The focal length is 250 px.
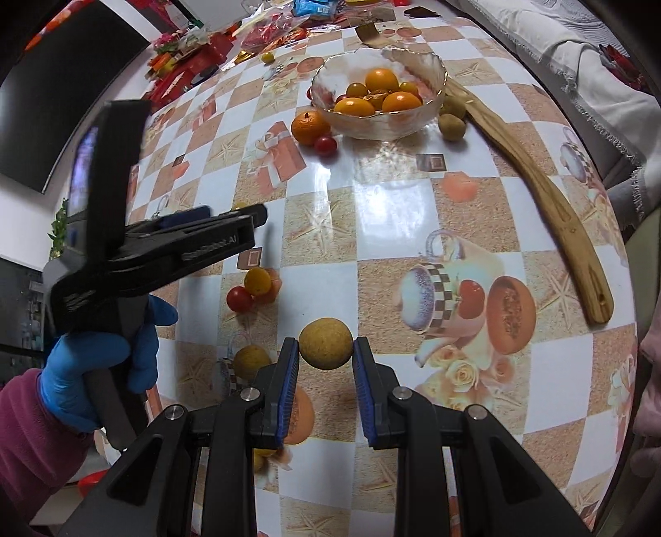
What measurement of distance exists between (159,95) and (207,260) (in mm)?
2319

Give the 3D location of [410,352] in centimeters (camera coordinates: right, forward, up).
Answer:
(5.7, 15.8, -4.7)

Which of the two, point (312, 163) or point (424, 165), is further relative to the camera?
point (312, 163)

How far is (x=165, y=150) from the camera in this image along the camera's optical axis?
0.346 m

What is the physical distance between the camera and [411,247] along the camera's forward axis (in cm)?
17.3

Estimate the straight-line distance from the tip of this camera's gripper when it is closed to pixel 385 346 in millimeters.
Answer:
53

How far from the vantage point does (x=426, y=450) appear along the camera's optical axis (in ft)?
0.162

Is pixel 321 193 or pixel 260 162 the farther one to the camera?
pixel 260 162

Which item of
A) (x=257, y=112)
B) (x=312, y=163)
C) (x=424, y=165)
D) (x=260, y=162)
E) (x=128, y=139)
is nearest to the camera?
(x=128, y=139)

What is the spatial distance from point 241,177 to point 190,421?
24.7 centimetres

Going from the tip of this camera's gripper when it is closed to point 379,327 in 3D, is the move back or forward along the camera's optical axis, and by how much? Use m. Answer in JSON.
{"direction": "forward", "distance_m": 0.039}

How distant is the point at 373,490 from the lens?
139 millimetres

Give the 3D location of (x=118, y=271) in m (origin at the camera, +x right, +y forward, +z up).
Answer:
(-0.088, 0.082, 0.005)

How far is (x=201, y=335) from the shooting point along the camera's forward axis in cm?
21.8

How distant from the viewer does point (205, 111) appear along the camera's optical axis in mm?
330

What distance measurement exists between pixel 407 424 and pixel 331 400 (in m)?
0.116

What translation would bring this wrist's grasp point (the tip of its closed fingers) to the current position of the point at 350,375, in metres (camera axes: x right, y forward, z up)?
(0.017, 0.038, -0.028)

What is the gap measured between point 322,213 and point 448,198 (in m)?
0.102

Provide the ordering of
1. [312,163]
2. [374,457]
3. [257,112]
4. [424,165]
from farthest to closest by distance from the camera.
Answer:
1. [257,112]
2. [312,163]
3. [424,165]
4. [374,457]

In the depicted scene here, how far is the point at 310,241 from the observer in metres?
0.200

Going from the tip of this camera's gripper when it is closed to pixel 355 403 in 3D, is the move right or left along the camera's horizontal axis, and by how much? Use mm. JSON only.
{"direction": "right", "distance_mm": 21}

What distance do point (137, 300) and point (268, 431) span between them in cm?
9.9

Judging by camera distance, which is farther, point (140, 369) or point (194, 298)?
point (194, 298)

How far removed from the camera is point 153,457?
0.046m

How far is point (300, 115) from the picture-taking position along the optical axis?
0.671 feet

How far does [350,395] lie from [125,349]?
0.145 m

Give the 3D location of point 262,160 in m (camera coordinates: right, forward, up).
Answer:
(-0.066, 0.242, 0.128)
